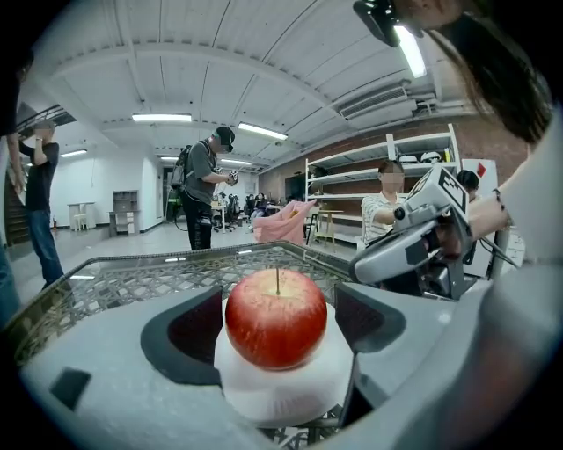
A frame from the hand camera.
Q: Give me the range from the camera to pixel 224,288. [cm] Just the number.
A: 21.0
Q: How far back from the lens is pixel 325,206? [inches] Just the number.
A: 125.1
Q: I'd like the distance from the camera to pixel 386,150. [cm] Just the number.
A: 192.3
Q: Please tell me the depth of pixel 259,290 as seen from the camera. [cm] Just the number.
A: 8.7
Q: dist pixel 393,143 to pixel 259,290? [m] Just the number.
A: 2.711
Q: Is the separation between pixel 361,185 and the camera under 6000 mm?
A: yes
